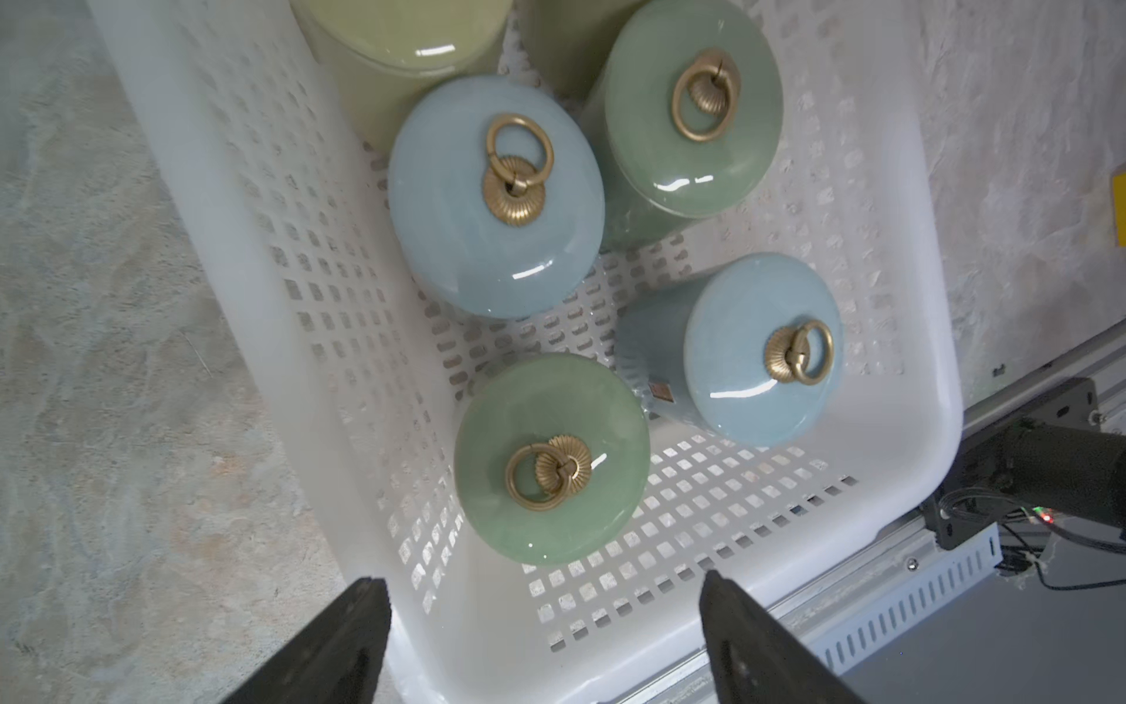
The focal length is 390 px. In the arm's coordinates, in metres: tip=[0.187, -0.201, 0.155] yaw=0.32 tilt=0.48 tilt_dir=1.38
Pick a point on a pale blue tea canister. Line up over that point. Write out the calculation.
Pale blue tea canister: pixel (729, 343)
Going straight down, the gripper lands at: (516, 505)
Gap right in the picture ≈ 0.093 m
Gap up in the picture ≈ 0.055 m
Picture right, in the arm's axes = (cos(yaw), sin(yaw)) = (cos(0.32), sin(0.32)) = (0.949, 0.315)
Picture up, in the arm's axes = (-sin(yaw), cos(yaw)) = (-0.315, 0.949)
Move = gap right × picture right + gap up × picture up = 0.093 × (0.949, 0.315) + 0.055 × (-0.315, 0.949) = (0.071, 0.081) m
Goal = tip + move = (0.187, -0.201) + (0.071, 0.081) = (0.258, -0.120) m
Distance to move = √(0.071² + 0.081²) = 0.108 m
Lined up before the move (within 0.02 m)? 0.108 ≥ 0.02, so no
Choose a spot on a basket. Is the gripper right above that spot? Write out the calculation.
Basket: pixel (361, 362)
Going straight down, the gripper lands at: (516, 505)
Gap right in the picture ≈ -0.056 m
Gap up in the picture ≈ 0.048 m
Picture right, in the arm's axes = (cos(yaw), sin(yaw)) = (cos(0.32), sin(0.32)) = (0.949, 0.315)
Picture up, in the arm's axes = (-sin(yaw), cos(yaw)) = (-0.315, 0.949)
Move = gap right × picture right + gap up × picture up = -0.056 × (0.949, 0.315) + 0.048 × (-0.315, 0.949) = (-0.068, 0.028) m
Goal = tip + move = (0.187, -0.201) + (-0.068, 0.028) = (0.119, -0.173) m
Distance to move = √((-0.068)² + 0.028²) = 0.074 m
Lined up (within 0.02 m)? 0.074 ≥ 0.02, so no
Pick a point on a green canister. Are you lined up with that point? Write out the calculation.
Green canister: pixel (553, 433)
Going straight down, the gripper lands at: (516, 505)
Gap right in the picture ≈ 0.014 m
Gap up in the picture ≈ 0.024 m
Picture right, in the arm's axes = (cos(yaw), sin(yaw)) = (cos(0.32), sin(0.32)) = (0.949, 0.315)
Picture up, in the arm's axes = (-sin(yaw), cos(yaw)) = (-0.315, 0.949)
Move = gap right × picture right + gap up × picture up = 0.014 × (0.949, 0.315) + 0.024 × (-0.315, 0.949) = (0.006, 0.027) m
Goal = tip + move = (0.187, -0.201) + (0.006, 0.027) = (0.193, -0.174) m
Distance to move = √(0.006² + 0.027²) = 0.028 m
Lined up (within 0.02 m)? 0.028 ≥ 0.02, so no
